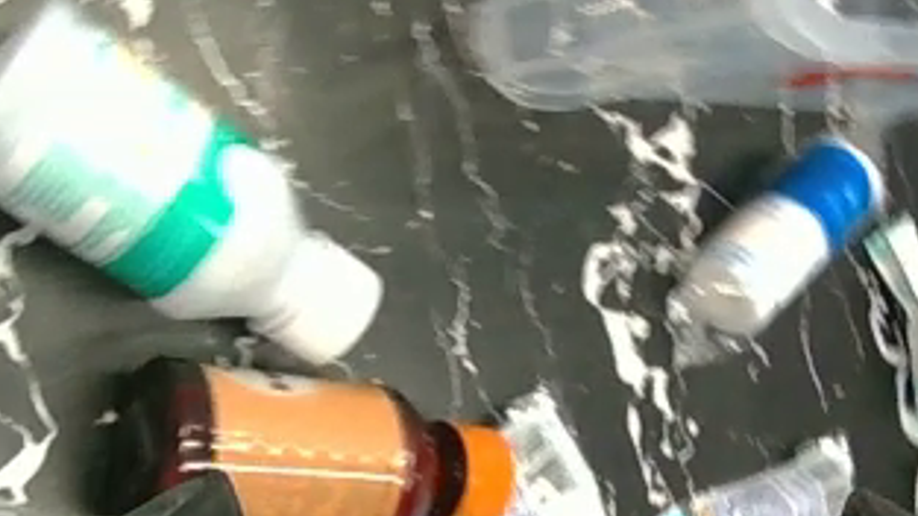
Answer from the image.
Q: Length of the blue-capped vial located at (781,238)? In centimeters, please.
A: 9.3 cm.
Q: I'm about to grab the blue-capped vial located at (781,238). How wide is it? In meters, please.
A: 0.034 m.
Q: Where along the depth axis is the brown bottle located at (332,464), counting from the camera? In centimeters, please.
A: 27.0 cm.
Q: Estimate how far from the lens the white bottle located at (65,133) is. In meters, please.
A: 0.233 m.
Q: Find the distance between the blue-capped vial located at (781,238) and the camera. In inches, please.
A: 15.1 in.
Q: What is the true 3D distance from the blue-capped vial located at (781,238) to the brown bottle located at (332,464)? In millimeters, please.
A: 183 mm.
